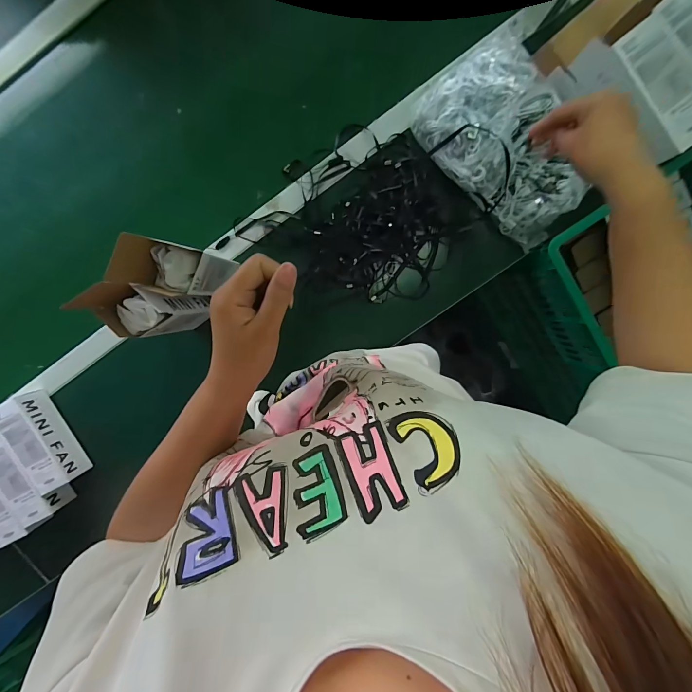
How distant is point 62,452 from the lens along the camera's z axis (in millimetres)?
617

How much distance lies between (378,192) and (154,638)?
59.2 cm

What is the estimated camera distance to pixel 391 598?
0.17m

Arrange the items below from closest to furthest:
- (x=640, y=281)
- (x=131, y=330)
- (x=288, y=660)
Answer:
(x=288, y=660) < (x=640, y=281) < (x=131, y=330)

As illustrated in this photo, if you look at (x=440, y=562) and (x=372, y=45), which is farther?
(x=372, y=45)

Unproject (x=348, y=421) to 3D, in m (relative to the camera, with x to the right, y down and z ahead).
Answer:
(0.001, 0.052, 0.229)

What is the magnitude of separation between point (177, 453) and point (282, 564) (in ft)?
0.58

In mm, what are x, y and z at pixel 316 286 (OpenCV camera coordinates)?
(-53, -106, 598)

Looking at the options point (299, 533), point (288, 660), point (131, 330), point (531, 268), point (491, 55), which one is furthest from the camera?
point (531, 268)

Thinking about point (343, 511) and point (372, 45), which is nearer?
point (343, 511)

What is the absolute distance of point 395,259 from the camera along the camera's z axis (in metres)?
0.60

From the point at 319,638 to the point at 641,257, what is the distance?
1.375ft

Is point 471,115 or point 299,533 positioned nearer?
point 299,533

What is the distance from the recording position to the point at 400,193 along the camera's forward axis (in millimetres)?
572

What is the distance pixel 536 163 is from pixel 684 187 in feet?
1.56

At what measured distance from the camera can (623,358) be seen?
1.182 feet

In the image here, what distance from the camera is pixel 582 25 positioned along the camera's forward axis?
49.5 cm

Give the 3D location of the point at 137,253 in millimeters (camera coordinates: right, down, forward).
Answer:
(-249, -111, 400)

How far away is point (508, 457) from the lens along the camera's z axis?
0.633ft

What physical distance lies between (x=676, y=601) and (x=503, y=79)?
1.945ft

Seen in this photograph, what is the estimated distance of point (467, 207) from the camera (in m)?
0.59

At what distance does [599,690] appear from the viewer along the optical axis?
0.12 m

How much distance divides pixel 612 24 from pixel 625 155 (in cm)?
32.6
